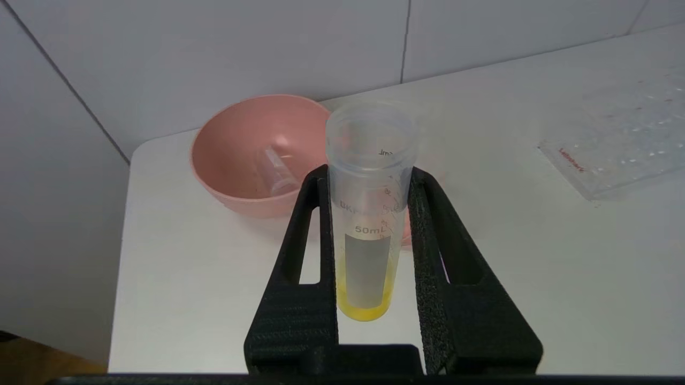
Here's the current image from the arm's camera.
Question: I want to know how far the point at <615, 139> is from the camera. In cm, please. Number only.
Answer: 41.9

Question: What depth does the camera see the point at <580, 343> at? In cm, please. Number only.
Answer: 28.9

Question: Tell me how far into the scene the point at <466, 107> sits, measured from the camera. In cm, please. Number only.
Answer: 47.2

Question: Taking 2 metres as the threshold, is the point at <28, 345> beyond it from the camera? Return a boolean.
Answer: False

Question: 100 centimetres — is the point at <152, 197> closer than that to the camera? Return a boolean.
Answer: True

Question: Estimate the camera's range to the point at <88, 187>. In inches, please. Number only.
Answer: 18.9

